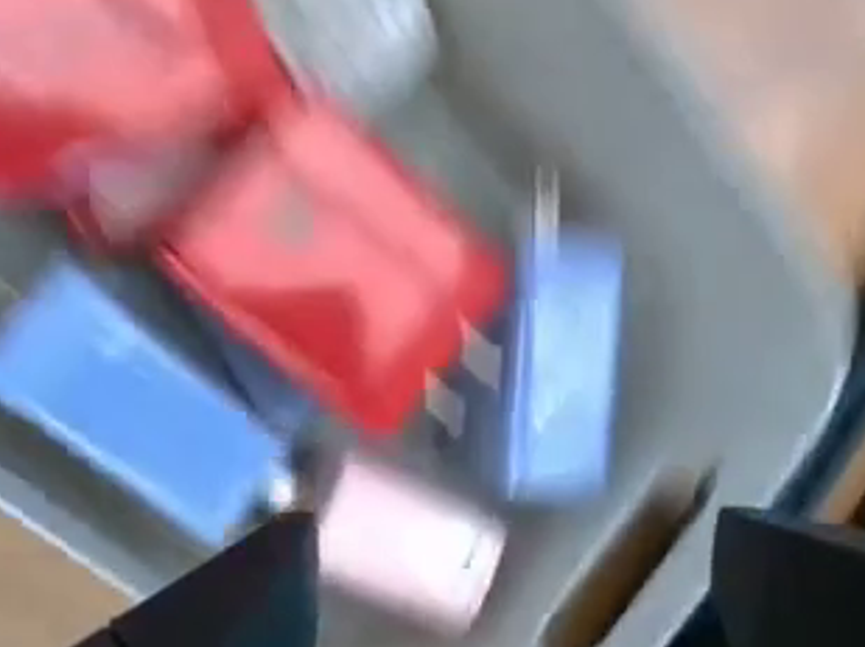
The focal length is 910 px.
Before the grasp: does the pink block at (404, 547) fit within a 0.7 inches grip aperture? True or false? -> False
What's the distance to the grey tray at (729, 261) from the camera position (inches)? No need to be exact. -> About 8 inches
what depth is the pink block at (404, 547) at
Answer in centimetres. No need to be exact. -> About 20 centimetres
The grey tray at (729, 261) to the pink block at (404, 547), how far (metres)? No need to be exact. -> About 0.10 metres
